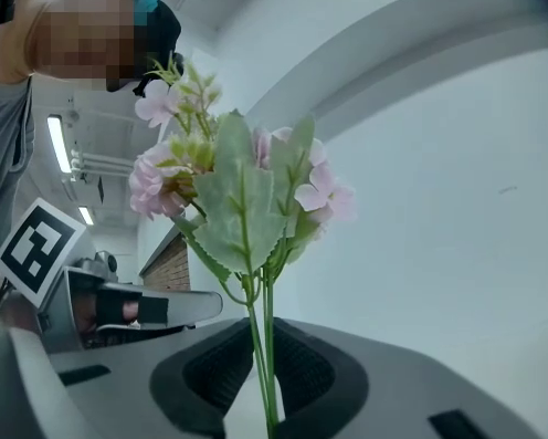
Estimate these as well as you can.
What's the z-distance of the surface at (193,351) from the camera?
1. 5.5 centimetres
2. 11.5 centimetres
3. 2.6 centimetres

1.

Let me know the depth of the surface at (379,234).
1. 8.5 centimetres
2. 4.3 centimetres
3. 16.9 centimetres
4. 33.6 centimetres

4.

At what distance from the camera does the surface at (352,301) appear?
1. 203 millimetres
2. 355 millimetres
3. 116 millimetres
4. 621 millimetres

2.

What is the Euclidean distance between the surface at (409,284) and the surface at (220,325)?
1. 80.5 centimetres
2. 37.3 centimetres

2.

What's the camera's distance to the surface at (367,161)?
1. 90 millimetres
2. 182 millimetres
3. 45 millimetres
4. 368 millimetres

4.

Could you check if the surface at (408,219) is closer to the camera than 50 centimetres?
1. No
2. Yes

2.

